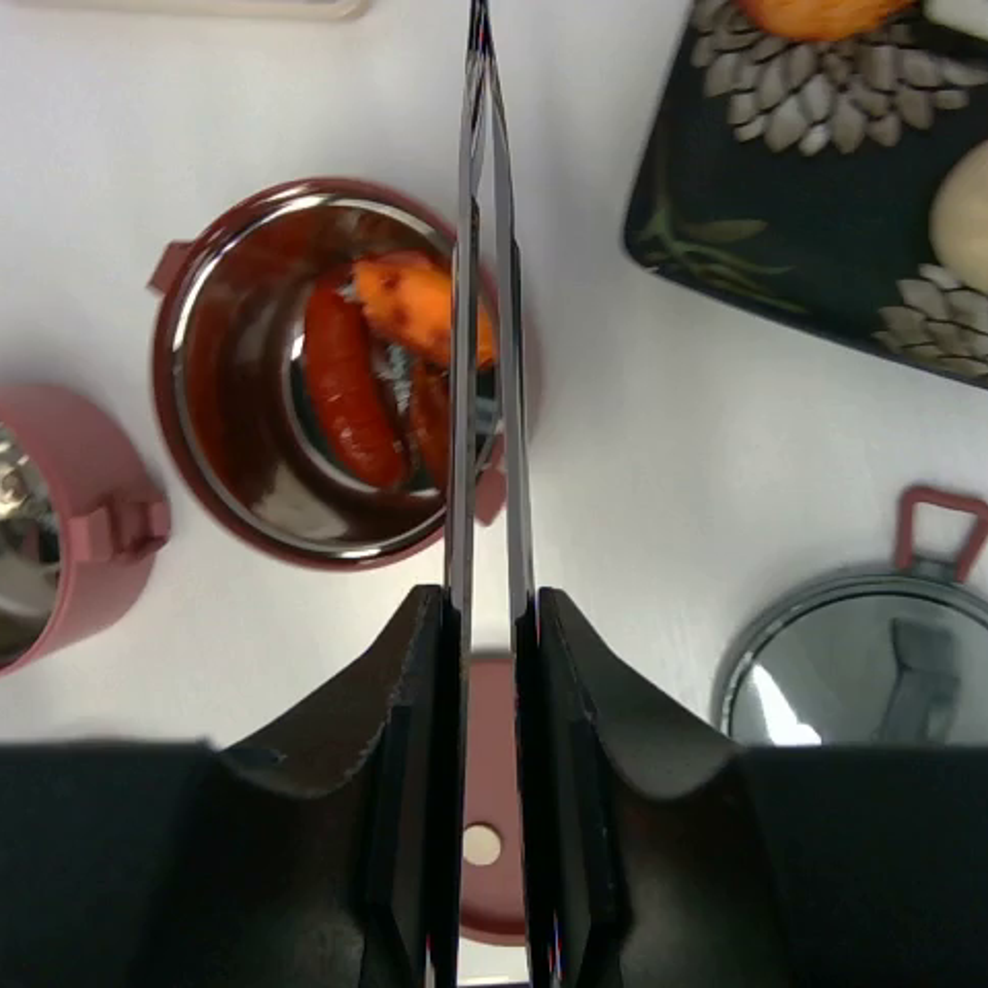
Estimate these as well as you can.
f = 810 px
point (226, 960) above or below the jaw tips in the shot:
below
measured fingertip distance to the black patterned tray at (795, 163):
269mm
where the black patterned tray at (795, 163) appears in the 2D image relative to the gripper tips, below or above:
above
